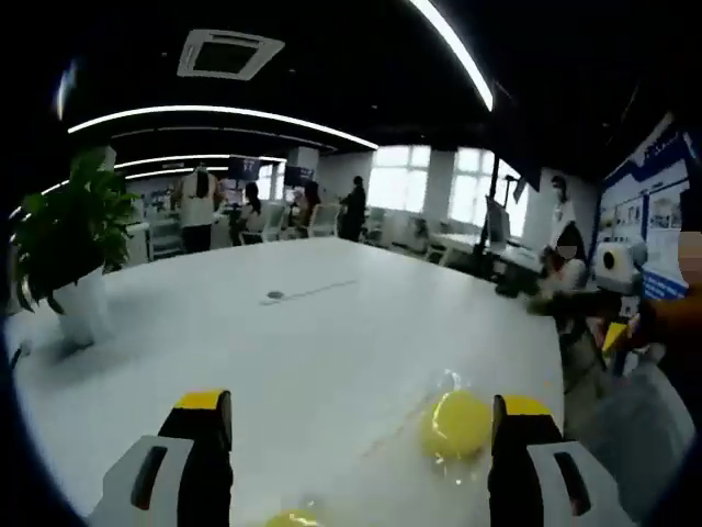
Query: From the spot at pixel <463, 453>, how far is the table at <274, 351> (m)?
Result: 0.282
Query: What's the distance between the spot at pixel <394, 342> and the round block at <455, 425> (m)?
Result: 0.214
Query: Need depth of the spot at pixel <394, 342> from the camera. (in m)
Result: 0.385
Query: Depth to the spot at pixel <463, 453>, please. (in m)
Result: 0.148
